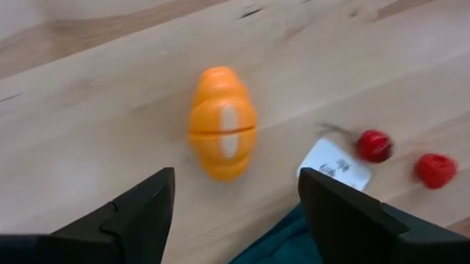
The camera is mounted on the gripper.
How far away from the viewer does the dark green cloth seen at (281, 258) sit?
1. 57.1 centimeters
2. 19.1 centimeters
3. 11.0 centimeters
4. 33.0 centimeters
2
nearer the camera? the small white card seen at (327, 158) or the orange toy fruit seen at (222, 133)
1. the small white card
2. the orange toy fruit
2
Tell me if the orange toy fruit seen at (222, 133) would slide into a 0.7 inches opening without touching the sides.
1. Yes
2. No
2
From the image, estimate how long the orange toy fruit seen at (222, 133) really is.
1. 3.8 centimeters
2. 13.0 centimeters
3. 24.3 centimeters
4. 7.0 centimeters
4
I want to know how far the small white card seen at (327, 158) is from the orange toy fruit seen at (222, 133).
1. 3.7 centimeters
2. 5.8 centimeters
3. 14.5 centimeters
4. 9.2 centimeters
4
